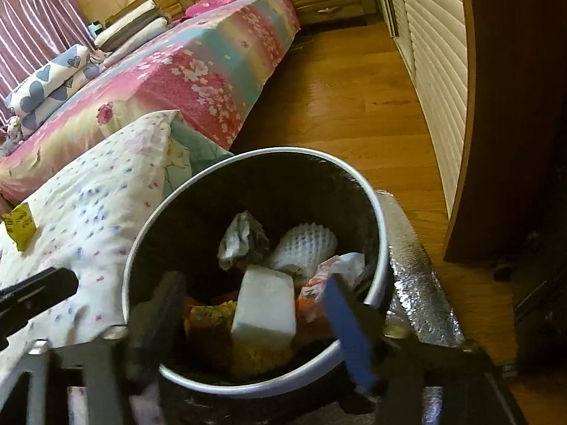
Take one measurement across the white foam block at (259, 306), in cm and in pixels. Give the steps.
Real size: about 4.7 cm
Opposite edges: (237, 302), (295, 314)
Apparent size = sqrt((295 - 237)^2 + (314 - 302)^2) = 59 px
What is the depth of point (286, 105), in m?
1.16
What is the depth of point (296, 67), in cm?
139.3
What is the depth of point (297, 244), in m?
0.25
